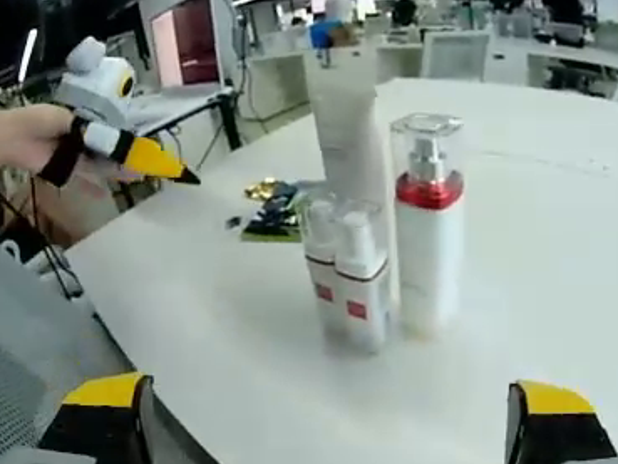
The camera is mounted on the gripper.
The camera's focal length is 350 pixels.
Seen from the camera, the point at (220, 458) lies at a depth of 20 cm.
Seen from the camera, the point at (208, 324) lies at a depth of 32 cm.
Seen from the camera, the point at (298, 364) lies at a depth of 27 cm.
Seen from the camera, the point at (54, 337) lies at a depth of 26 cm.
